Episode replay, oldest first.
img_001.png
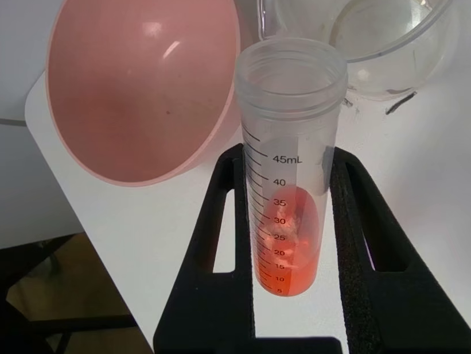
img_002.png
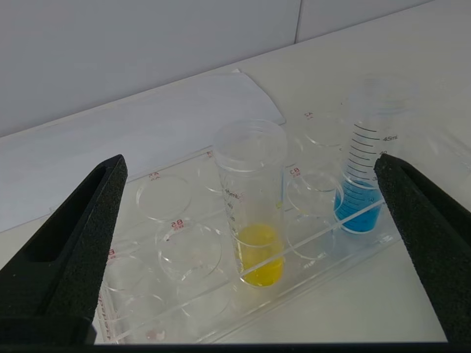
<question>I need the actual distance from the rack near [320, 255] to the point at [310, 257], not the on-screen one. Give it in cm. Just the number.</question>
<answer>0.7</answer>
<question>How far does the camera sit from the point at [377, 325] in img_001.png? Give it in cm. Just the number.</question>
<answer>6.7</answer>
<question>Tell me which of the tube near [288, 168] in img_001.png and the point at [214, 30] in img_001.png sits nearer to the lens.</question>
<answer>tube near [288, 168] in img_001.png</answer>
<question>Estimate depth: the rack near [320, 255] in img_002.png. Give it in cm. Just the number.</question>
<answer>23.0</answer>
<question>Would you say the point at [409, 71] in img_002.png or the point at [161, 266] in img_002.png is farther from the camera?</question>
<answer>point at [409, 71] in img_002.png</answer>
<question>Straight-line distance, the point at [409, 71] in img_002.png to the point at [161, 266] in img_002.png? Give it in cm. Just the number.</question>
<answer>34.5</answer>
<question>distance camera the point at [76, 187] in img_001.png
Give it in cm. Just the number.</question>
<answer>36.2</answer>
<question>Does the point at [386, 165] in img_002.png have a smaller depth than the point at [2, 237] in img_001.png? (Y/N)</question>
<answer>Y.</answer>
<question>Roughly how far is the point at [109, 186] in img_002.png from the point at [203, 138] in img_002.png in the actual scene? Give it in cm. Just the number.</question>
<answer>20.2</answer>
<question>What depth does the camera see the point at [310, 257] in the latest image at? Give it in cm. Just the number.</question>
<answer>22.9</answer>
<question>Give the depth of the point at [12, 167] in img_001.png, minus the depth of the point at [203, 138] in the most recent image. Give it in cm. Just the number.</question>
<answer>19.1</answer>
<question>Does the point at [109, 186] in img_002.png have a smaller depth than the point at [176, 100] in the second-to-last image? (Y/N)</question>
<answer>Y.</answer>
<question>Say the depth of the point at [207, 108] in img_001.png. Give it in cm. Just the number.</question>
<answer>28.5</answer>
